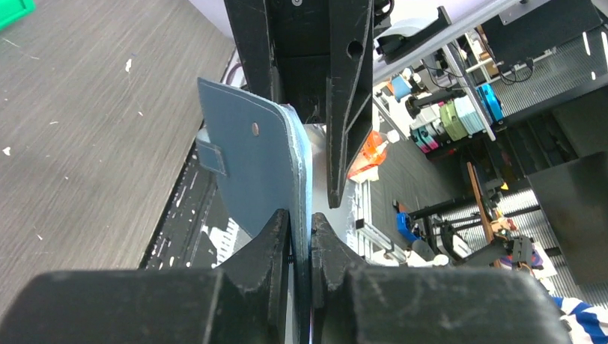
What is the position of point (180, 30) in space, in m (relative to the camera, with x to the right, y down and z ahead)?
(-0.255, -0.292, 0.662)

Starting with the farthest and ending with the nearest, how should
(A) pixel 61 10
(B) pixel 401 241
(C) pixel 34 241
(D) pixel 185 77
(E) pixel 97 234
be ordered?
1. (B) pixel 401 241
2. (D) pixel 185 77
3. (A) pixel 61 10
4. (E) pixel 97 234
5. (C) pixel 34 241

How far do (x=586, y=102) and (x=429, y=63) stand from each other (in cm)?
421.8

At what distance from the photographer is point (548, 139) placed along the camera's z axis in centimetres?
415.5

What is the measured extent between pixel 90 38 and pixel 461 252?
13.053 ft

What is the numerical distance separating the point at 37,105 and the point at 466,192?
6634 millimetres

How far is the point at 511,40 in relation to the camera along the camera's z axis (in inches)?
32.45

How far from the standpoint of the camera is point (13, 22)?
0.42 metres

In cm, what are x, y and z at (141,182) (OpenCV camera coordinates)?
(-24.0, 1.5, 47.3)

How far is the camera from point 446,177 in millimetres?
5659

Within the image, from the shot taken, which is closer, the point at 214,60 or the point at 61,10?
the point at 61,10

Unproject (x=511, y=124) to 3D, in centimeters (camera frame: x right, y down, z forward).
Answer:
(279.3, -64.1, 434.9)

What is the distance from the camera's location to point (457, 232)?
12.641 feet

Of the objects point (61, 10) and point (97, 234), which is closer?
point (97, 234)

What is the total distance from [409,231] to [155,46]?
3.16 m

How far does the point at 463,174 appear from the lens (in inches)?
238.94

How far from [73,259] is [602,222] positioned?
410.2 centimetres

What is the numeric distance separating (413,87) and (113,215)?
50.10 inches

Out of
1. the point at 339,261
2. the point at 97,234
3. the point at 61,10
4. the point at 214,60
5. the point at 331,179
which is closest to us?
the point at 339,261

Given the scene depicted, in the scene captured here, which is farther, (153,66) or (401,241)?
(401,241)

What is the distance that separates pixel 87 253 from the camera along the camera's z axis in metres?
0.39

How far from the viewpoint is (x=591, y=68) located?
12.750 feet

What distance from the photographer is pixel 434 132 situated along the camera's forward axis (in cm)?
468.5
